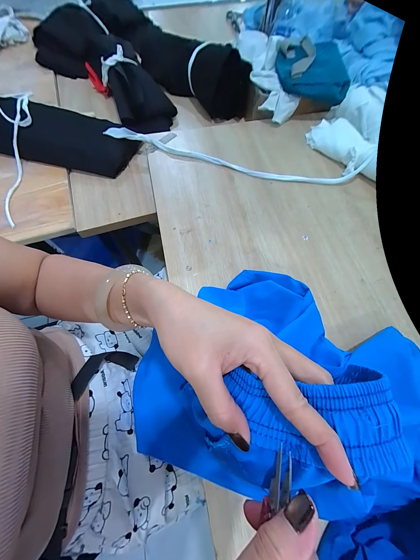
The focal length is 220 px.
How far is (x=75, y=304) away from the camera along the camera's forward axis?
0.239 m

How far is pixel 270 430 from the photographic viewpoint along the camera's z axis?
145 mm

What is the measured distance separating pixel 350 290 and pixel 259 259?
0.597 ft

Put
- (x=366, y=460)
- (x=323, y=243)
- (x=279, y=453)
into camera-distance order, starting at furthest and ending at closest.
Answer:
(x=323, y=243), (x=279, y=453), (x=366, y=460)

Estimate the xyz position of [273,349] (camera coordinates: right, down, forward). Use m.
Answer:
(0.042, 0.046, 0.143)

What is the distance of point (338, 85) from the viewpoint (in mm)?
551

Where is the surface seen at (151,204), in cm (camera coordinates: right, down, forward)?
(-14.5, -18.9, 53.9)

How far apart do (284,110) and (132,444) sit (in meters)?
0.808

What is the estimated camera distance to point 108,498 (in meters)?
0.275

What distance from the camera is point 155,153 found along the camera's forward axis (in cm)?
56.9

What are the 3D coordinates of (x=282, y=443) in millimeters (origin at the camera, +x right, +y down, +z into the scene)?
(47, 107, 142)

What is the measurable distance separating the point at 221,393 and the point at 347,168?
2.008 feet

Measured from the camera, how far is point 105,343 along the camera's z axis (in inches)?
13.56

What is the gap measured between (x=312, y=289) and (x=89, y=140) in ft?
2.171

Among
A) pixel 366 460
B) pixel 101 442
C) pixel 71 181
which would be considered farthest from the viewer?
pixel 71 181

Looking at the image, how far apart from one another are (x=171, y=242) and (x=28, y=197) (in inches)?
15.79

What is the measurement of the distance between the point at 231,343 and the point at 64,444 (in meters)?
0.238

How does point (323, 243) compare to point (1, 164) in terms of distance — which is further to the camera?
point (1, 164)

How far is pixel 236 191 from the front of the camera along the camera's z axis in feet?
1.675

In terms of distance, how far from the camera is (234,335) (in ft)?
0.469

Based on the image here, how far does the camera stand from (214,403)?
0.139m

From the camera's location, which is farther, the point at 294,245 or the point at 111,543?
the point at 294,245
